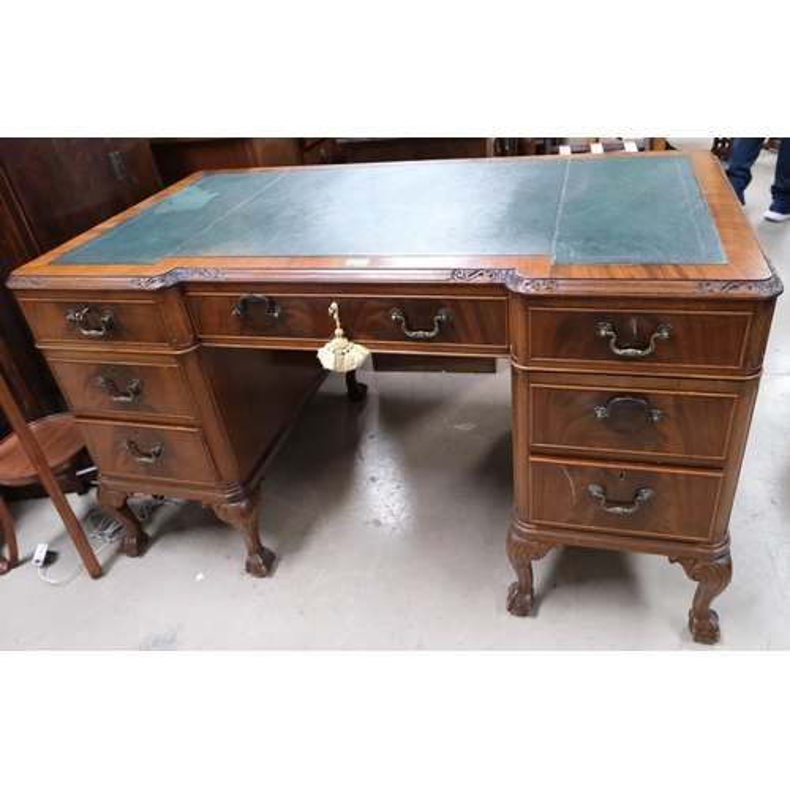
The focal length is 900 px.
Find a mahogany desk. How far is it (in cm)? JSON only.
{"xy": [432, 278], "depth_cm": 173.0}
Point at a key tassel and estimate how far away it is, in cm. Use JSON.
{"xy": [342, 348], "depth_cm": 183.6}
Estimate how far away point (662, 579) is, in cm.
217.7
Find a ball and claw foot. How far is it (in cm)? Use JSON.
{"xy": [705, 594], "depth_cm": 193.2}
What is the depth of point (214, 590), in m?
2.293
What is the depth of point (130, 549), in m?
2.409
